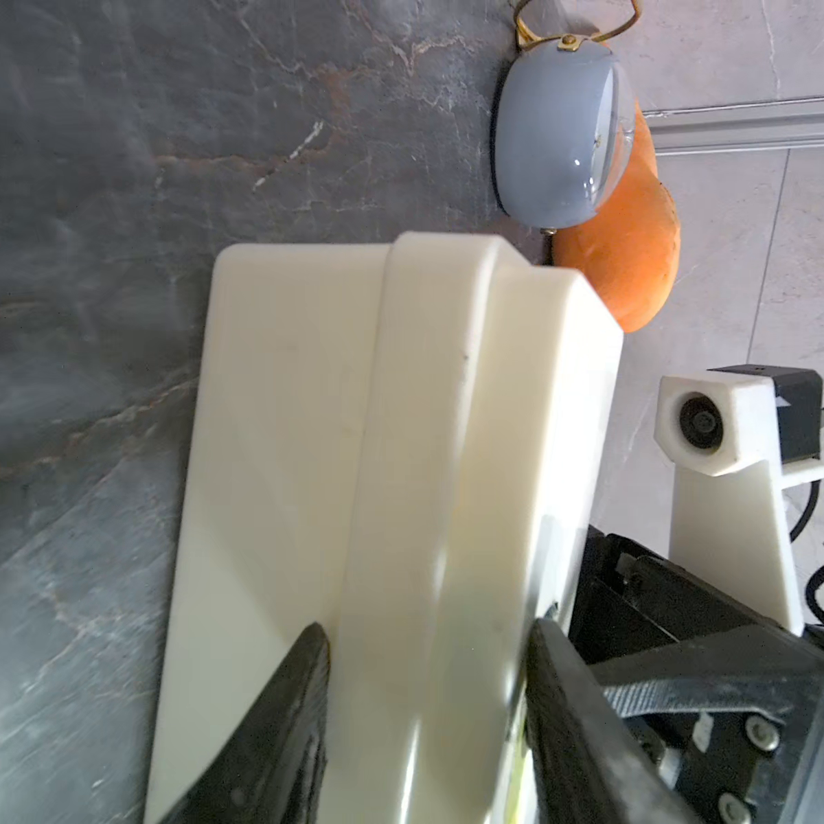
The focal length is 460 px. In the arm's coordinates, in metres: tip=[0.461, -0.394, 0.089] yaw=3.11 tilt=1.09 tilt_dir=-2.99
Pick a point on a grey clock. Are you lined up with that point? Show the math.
Grey clock: pixel (555, 143)
Where the gripper would land if lowered vertically: (216, 559)
Offset right in the image ≈ 0.188 m
Offset up in the image ≈ 0.120 m
Image right, in the arm's axes = (cos(yaw), sin(yaw)) = (cos(3.11), sin(3.11)) = (-1.000, 0.032)
Image up, in the arm's axes = (-sin(yaw), cos(yaw)) = (-0.032, -1.000)
Move = offset right × image right + offset up × image up = 0.188 × (-1.000, 0.032) + 0.120 × (-0.032, -1.000) = (-0.192, -0.114) m
Target = tip + move = (0.461, -0.394) + (-0.192, -0.114) = (0.269, -0.508) m
Length of the move = √((-0.192)² + (-0.114)²) = 0.223 m
Lined up (within 0.02 m)? 0.223 ≥ 0.02, so no
